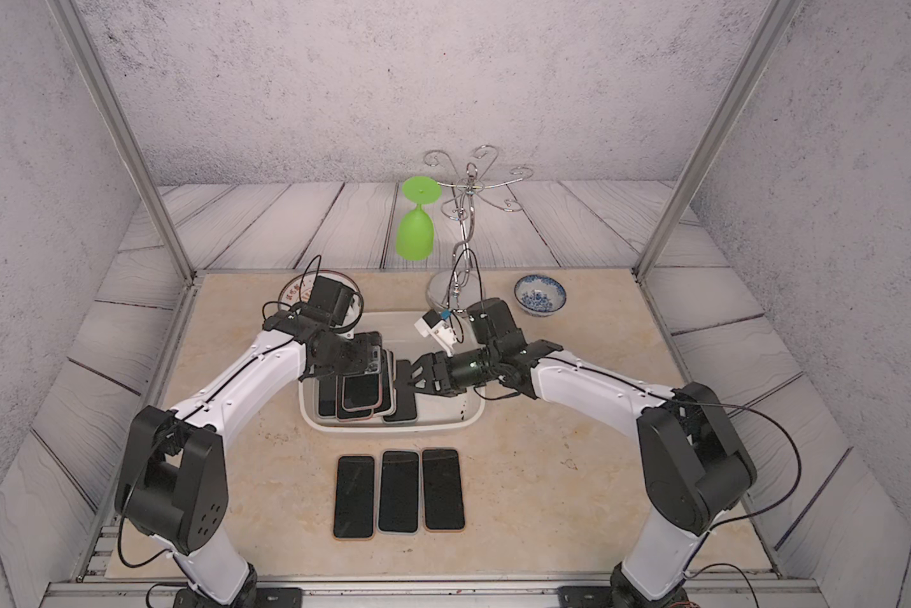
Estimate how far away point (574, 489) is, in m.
0.88
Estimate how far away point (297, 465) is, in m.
0.91
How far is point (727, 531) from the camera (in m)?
0.83
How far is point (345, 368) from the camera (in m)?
0.78
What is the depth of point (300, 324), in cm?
64.3
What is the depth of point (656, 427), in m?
0.48
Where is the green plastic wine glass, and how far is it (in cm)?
(414, 232), 98.8 cm
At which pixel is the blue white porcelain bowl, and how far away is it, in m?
(538, 295), 1.164 m
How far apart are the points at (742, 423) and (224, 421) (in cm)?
96.7
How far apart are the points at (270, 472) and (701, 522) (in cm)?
69.2
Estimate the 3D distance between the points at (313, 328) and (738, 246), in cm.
85.1
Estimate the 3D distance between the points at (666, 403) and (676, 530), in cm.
13.2
